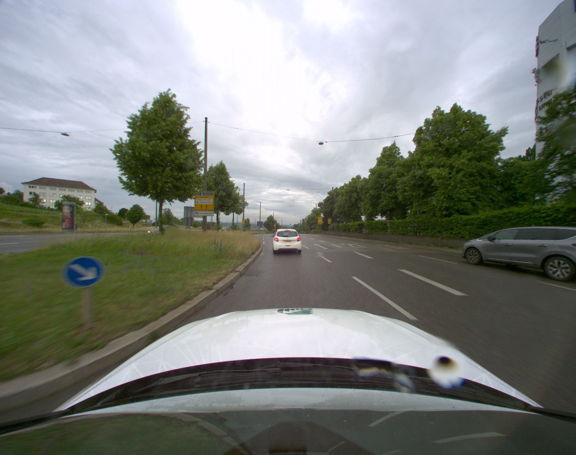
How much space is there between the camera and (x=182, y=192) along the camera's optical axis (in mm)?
13694

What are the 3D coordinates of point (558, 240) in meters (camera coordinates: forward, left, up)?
(6.47, -8.00, -0.43)

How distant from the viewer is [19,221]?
49651 millimetres

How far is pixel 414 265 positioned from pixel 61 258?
13.2 meters

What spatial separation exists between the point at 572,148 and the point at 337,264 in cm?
1404

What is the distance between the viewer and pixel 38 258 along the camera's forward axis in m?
7.59

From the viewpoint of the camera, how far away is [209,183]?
27452 millimetres

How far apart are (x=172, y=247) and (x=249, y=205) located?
31.4 meters

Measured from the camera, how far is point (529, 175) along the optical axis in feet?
44.9

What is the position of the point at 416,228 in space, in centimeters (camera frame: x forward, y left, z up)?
(2120, -1225, -27)

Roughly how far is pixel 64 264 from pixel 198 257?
3999 millimetres

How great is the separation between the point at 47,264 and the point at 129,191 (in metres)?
9.62

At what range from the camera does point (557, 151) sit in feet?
39.1

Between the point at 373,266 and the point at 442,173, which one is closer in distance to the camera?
the point at 373,266

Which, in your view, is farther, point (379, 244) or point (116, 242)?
point (379, 244)

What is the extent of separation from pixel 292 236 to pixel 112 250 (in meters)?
8.38

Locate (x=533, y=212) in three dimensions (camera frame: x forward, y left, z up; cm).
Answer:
(1242, -1391, 79)

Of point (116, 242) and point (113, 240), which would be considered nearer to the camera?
point (116, 242)

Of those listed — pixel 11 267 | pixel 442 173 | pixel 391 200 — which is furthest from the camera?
pixel 391 200

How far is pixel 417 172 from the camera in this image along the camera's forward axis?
1970 cm

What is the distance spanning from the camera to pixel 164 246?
9587mm

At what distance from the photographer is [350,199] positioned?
127 ft

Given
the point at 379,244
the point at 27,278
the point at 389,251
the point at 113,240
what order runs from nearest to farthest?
the point at 27,278
the point at 113,240
the point at 389,251
the point at 379,244
